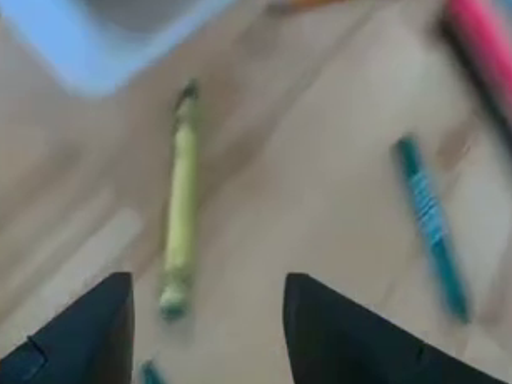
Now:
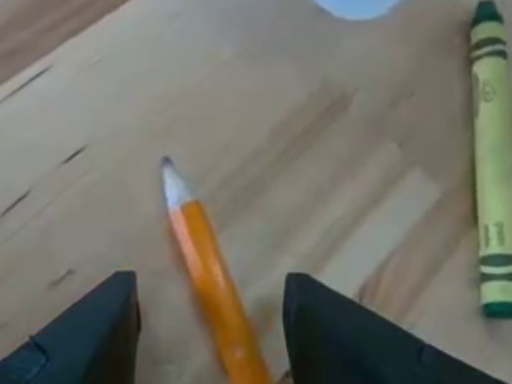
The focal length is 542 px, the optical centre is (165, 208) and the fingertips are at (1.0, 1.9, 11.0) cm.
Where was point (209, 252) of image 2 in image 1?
out of view
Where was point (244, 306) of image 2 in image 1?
out of view
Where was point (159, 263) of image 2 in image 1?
out of view
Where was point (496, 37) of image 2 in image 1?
[190, 113]
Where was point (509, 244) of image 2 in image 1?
[183, 262]
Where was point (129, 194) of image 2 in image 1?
out of view
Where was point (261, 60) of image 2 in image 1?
[12, 123]
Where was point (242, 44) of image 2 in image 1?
out of view
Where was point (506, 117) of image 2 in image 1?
[191, 170]
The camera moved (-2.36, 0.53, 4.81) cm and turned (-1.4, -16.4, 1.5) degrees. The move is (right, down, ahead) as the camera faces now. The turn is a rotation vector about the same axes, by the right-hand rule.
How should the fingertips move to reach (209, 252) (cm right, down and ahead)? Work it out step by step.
Same point in image 1: out of view, so can't triangulate
Depth ≈ 11.7 cm
Right of the camera = (x - centre x) × depth / focal length = (209 - 165) × 11.7 / 542 = 0.9 cm
Down from the camera = (y - centre y) × depth / focal length = (252 - 208) × 11.7 / 542 = 0.9 cm
From the fingertips = (right, down, depth) - fingertips = (0.9, 0.9, 11.7) - (1.0, 1.9, 11.0) = (-0.1, -1.0, 0.7) cm
Would the fingertips close on that exact spot? maybe
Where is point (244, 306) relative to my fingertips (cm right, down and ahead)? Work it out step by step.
Same point in image 1: out of view, so can't triangulate
Depth ≈ 11.8 cm
Right of the camera = (x - centre x) × depth / focal length = (244 - 165) × 11.8 / 542 = 1.7 cm
Down from the camera = (y - centre y) × depth / focal length = (306 - 208) × 11.8 / 542 = 2.1 cm
From the fingertips = (right, down, depth) - fingertips = (1.7, 2.1, 11.8) - (1.0, 1.9, 11.0) = (0.7, 0.2, 0.8) cm
Would the fingertips close on that exact spot? maybe
